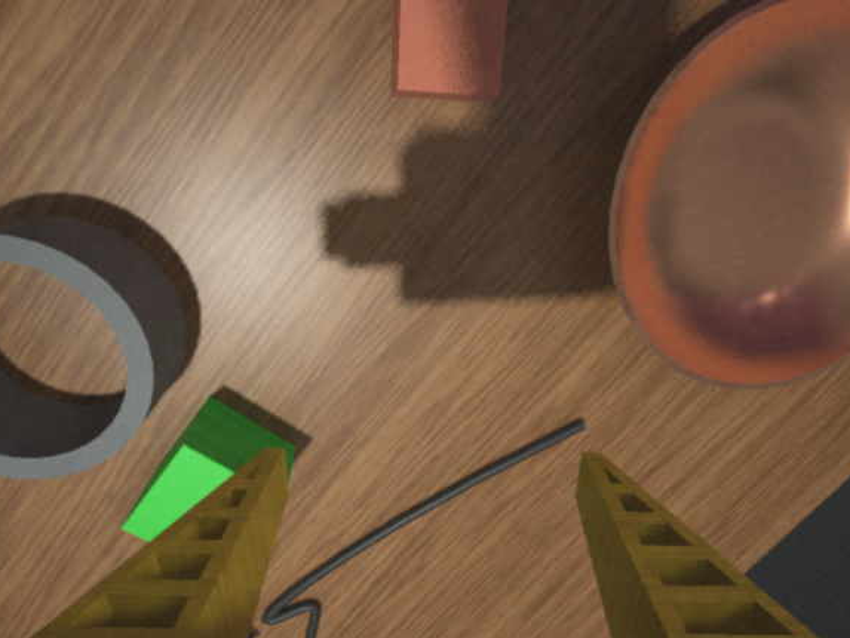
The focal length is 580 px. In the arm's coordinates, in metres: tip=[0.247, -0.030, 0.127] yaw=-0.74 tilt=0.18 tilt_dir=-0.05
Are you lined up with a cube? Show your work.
Cube: at (448, 49)
Going straight down, the gripper lands at: (387, 294)
Gap right in the image ≈ 0.020 m
Gap up in the image ≈ 0.097 m
Image right, in the arm's axes = (cos(yaw), sin(yaw)) = (cos(-0.74), sin(-0.74)) = (0.738, -0.674)
Image up, in the arm's axes = (-sin(yaw), cos(yaw)) = (0.674, 0.738)
Move = gap right · image right + gap up · image up = 0.020 · (0.738, -0.674) + 0.097 · (0.674, 0.738) = (0.080, 0.058) m
Target = tip + move = (0.247, -0.030) + (0.080, 0.058) = (0.327, 0.028) m
Length of the move = √(0.080² + 0.058²) = 0.099 m
Lined up (within 0.02 m)? 0.099 ≥ 0.02, so no
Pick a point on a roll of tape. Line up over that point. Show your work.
Roll of tape: at (31, 420)
Going straight down, the gripper lands at: (387, 294)
Gap right in the image ≈ -0.152 m
Gap up in the image ≈ -0.047 m
Image right, in the arm's axes = (cos(yaw), sin(yaw)) = (cos(-0.74), sin(-0.74)) = (0.738, -0.674)
Image up, in the arm's axes = (-sin(yaw), cos(yaw)) = (0.674, 0.738)
Move = gap right · image right + gap up · image up = -0.152 · (0.738, -0.674) + (-0.047) · (0.674, 0.738) = (-0.144, 0.068) m
Target = tip + move = (0.247, -0.030) + (-0.144, 0.068) = (0.103, 0.038) m
Length of the move = √((-0.144)² + 0.068²) = 0.159 m
Lined up before the move (within 0.02 m)? 0.159 ≥ 0.02, so no
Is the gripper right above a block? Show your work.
Block: at (199, 466)
Going straight down, the gripper lands at: (387, 294)
Gap right in the image ≈ -0.079 m
Gap up in the image ≈ -0.057 m
Image right, in the arm's axes = (cos(yaw), sin(yaw)) = (cos(-0.74), sin(-0.74)) = (0.738, -0.674)
Image up, in the arm's axes = (-sin(yaw), cos(yaw)) = (0.674, 0.738)
Move = gap right · image right + gap up · image up = -0.079 · (0.738, -0.674) + (-0.057) · (0.674, 0.738) = (-0.097, 0.011) m
Target = tip + move = (0.247, -0.030) + (-0.097, 0.011) = (0.150, -0.019) m
Length of the move = √((-0.097)² + 0.011²) = 0.098 m
Lined up (within 0.02 m)? 0.098 ≥ 0.02, so no
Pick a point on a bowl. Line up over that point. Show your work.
Bowl: at (772, 195)
Going straight down, the gripper lands at: (387, 294)
Gap right in the image ≈ 0.180 m
Gap up in the image ≈ 0.044 m
Image right, in the arm's axes = (cos(yaw), sin(yaw)) = (cos(-0.74), sin(-0.74)) = (0.738, -0.674)
Image up, in the arm's axes = (-sin(yaw), cos(yaw)) = (0.674, 0.738)
Move = gap right · image right + gap up · image up = 0.180 · (0.738, -0.674) + 0.044 · (0.674, 0.738) = (0.162, -0.089) m
Target = tip + move = (0.247, -0.030) + (0.162, -0.089) = (0.409, -0.119) m
Length of the move = √(0.162² + (-0.089)²) = 0.185 m
Lined up before the move (within 0.02 m)? 0.185 ≥ 0.02, so no
